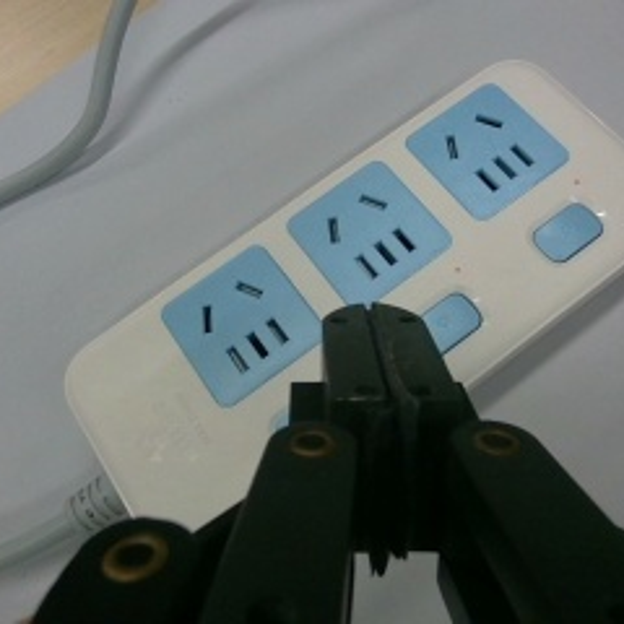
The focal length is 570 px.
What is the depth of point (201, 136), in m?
0.210
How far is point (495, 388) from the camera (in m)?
0.169
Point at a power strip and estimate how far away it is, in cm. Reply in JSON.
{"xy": [370, 235], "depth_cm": 15.6}
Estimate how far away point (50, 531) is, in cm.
15.1
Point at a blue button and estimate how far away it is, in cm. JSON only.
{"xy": [453, 318], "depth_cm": 14.7}
